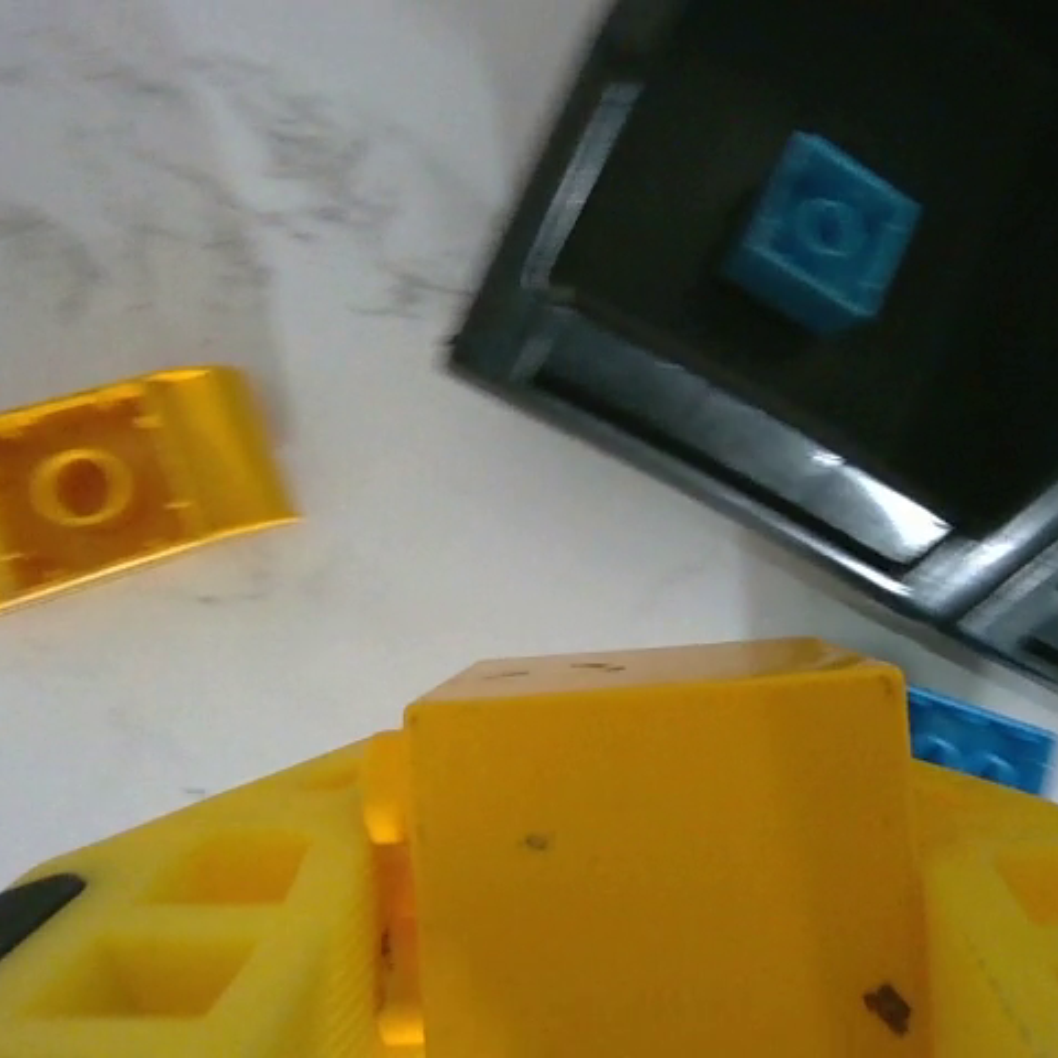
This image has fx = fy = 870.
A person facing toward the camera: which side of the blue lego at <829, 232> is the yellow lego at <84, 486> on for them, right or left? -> right
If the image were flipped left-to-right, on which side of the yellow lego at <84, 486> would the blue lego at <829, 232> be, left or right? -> left
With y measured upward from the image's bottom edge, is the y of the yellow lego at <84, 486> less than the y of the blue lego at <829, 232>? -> yes
